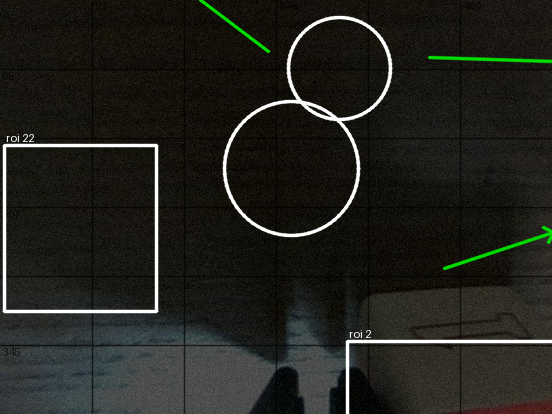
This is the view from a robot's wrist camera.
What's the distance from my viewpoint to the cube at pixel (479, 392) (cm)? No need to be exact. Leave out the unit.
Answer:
8
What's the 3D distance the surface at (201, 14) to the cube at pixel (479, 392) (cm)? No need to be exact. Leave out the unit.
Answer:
7
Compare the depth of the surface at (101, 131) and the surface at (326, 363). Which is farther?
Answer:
surface at (326, 363)
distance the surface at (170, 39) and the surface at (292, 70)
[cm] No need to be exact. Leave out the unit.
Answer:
2
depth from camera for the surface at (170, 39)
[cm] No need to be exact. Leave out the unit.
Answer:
8
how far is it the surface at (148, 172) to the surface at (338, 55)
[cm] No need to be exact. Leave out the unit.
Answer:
3
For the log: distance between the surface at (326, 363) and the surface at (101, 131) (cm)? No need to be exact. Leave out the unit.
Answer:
6
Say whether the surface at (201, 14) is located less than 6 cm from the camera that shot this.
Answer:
no
